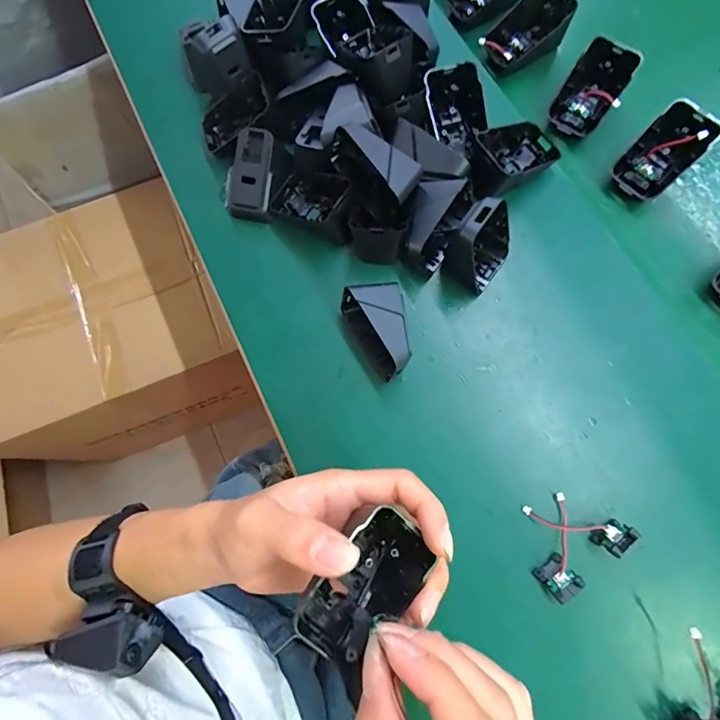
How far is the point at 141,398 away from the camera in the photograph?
0.715 m

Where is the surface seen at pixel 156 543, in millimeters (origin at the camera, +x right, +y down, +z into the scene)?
(-131, 118, 280)

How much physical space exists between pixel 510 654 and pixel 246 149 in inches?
16.06

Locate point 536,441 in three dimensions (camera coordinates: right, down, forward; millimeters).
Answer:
(124, 57, 304)

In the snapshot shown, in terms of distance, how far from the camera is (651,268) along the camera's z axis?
34.2 cm

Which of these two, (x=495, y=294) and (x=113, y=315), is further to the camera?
(x=113, y=315)

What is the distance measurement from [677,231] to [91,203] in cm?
85.8

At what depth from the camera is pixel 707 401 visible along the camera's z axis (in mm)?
308

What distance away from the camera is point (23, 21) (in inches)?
30.24

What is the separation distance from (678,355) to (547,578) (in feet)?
0.614

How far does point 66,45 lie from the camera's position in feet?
2.662

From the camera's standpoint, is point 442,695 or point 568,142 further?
point 568,142

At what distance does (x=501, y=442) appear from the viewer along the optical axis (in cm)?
30.7

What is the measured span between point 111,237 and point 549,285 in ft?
2.630

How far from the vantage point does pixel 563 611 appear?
277 millimetres

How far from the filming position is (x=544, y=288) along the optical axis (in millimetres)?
331

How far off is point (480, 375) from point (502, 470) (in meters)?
0.068

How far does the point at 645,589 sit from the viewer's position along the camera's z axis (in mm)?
277

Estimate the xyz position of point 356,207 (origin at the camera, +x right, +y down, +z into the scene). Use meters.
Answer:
(-0.003, -0.115, 0.329)

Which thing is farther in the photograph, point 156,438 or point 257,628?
point 156,438

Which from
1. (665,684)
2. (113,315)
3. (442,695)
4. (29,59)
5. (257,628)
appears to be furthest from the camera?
(29,59)

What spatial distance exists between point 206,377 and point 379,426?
50.8 centimetres

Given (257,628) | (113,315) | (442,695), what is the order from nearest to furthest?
(442,695), (257,628), (113,315)
